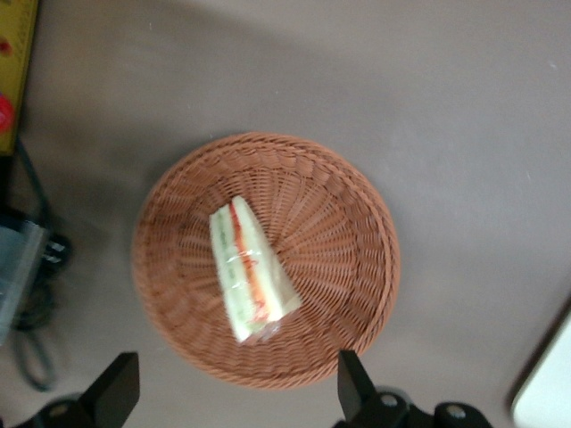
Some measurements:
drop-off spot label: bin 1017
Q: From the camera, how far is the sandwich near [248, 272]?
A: 13.1 inches
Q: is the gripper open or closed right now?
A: it's open, with a wide gap between the two fingers.
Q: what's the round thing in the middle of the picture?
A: it's a brown woven wicker basket.
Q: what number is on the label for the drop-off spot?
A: bin 1017
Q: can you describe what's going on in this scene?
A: a wrapped sandwich sits in a round brown wicker basket on a plain grey surface. two black gripper fingers reach in from the bottom edge. there's a yellow thing with red round parts and some dark cable on the left, and the corner of something white at the lower right.
